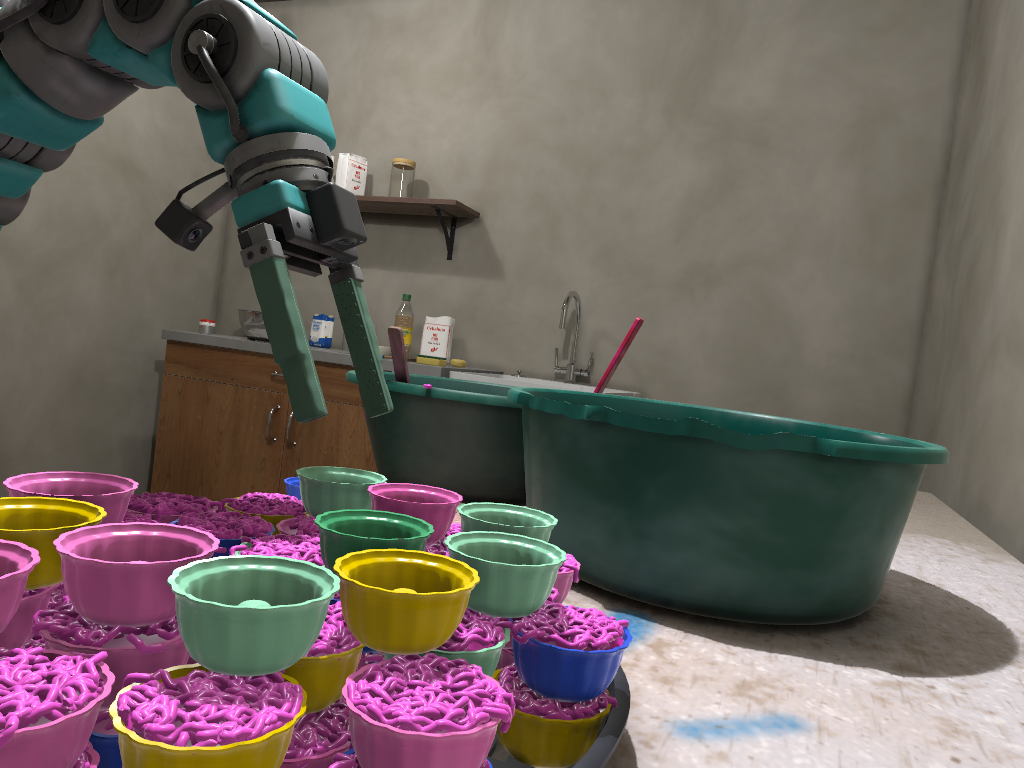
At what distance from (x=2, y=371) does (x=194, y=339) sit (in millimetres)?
670

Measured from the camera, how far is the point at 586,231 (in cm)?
299.7

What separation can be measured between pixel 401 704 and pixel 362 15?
369.1 cm

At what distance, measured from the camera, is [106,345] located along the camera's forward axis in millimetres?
3141

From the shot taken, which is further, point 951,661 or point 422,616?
point 951,661

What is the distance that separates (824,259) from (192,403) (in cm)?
251.8

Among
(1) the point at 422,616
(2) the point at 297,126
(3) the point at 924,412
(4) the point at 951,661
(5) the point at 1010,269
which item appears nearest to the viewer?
(1) the point at 422,616

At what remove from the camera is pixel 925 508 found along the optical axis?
139.8cm

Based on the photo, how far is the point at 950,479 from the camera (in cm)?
178.7

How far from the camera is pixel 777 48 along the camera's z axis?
8.983 feet

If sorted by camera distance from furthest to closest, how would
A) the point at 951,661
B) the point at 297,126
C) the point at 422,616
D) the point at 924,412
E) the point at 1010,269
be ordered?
the point at 924,412, the point at 1010,269, the point at 951,661, the point at 297,126, the point at 422,616

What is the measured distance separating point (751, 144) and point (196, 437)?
2.464m

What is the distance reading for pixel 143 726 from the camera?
218 mm

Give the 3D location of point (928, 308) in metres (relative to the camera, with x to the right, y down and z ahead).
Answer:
(1.413, -0.256, 2.509)

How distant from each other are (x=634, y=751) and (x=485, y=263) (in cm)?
288.4

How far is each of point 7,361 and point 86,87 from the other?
2.722 metres

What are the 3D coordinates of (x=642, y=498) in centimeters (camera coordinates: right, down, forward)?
(10.1, 8.9, 57.4)

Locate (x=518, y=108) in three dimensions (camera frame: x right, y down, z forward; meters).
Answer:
(0.027, -1.159, 3.112)

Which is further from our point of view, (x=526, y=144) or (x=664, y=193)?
(x=526, y=144)

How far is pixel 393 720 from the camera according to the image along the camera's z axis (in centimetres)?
23.9

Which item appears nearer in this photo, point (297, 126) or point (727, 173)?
point (297, 126)

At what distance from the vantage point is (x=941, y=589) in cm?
77.7

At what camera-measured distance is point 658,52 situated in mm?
2899
